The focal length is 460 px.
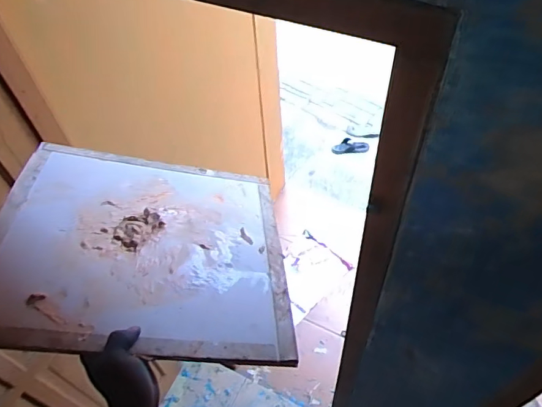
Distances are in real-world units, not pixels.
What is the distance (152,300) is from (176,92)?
129.9 centimetres

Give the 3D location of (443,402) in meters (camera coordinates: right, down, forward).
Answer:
(0.372, 0.428, 0.983)

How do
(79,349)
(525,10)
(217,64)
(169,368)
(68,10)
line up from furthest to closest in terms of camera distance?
(169,368) > (217,64) > (68,10) > (79,349) > (525,10)

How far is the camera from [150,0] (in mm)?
1441

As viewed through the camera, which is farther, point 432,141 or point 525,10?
point 432,141

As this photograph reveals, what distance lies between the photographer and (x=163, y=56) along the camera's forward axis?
5.144 feet

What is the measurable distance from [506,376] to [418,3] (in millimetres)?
649

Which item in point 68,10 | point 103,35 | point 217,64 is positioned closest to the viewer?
point 68,10

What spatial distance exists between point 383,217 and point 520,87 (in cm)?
26.2

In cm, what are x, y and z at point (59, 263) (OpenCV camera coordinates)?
(-24.1, 6.8, 51.9)

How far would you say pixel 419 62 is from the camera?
43.5cm

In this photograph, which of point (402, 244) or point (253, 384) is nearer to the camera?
point (402, 244)

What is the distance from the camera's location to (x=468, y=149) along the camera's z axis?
46.7cm

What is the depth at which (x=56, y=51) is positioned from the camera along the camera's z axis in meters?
1.09

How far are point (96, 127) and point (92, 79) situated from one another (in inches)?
5.23

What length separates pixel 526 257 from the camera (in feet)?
1.74

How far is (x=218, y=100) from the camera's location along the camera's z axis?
1.94 metres

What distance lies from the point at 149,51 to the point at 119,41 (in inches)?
6.29

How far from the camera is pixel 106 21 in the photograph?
1275 millimetres

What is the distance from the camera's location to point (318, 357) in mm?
2281

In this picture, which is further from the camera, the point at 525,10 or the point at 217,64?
the point at 217,64

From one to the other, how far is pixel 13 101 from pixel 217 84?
0.99m

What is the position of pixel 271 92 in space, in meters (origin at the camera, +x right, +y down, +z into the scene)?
(0.003, -0.551, 2.277)
